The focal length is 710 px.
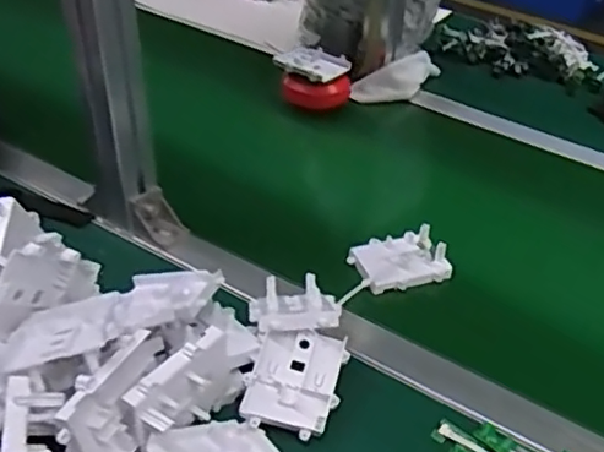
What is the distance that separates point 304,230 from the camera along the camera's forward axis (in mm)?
1135

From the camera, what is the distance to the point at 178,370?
472 mm

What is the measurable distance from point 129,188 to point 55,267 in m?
0.171

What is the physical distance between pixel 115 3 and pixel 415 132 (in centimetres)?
51.3

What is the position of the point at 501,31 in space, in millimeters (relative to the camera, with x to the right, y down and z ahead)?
(309, -301, 1084)

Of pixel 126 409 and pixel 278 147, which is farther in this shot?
pixel 278 147

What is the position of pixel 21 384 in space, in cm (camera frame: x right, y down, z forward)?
(-16.1, 9.3, 43.9)

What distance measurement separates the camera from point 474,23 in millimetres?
1113

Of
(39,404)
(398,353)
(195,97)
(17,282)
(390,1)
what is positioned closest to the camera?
(39,404)

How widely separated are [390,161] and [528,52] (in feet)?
0.860

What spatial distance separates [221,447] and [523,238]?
630 mm

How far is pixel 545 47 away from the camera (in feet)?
3.349

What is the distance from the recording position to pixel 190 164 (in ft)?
3.623

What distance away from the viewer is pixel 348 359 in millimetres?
535

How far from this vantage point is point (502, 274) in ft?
3.381

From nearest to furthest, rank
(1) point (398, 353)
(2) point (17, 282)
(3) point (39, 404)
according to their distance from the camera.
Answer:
(3) point (39, 404), (2) point (17, 282), (1) point (398, 353)

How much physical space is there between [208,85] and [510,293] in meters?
0.552

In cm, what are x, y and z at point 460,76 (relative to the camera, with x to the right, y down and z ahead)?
(23.5, -22.1, 104.4)

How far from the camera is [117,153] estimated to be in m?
0.647

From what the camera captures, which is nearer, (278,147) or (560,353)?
(560,353)

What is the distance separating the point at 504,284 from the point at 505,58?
1.114 feet

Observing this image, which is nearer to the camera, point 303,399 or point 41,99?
point 303,399

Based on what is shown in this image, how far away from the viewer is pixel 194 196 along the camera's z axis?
43.43 inches
